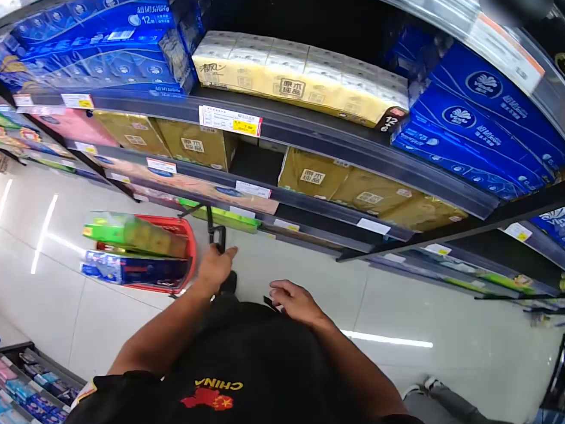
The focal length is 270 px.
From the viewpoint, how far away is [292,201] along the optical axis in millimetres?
703

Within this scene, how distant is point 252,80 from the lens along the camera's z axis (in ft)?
1.163

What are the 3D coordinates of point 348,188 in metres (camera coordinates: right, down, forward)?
(0.153, -0.054, 0.603)

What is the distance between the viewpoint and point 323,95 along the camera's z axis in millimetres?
353

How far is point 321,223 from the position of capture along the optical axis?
991 mm

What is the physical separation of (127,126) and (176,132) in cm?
12.1

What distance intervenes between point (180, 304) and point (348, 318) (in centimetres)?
162.0

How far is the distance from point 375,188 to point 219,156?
362mm

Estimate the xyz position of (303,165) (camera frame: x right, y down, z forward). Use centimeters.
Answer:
(4.6, -9.7, 54.8)

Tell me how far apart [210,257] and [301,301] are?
0.694 feet

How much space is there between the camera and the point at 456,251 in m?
0.694

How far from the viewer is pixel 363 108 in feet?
1.172

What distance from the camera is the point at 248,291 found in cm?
211.7

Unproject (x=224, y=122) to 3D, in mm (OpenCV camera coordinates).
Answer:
(-88, -142, 393)

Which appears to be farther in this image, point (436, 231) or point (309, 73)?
point (436, 231)

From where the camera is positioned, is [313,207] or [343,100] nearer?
[343,100]

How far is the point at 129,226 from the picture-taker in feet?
2.476

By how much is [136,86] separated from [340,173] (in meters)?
0.425

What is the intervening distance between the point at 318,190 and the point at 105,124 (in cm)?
54.2

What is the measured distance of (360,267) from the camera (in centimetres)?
139.4
